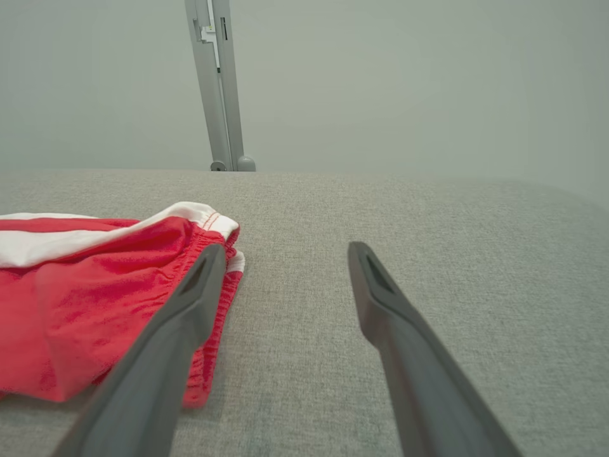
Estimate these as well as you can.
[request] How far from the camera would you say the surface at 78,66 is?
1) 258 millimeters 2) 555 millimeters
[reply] 2
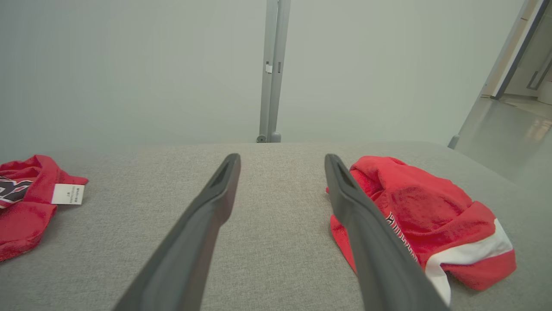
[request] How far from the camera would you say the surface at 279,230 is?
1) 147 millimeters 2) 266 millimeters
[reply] 2
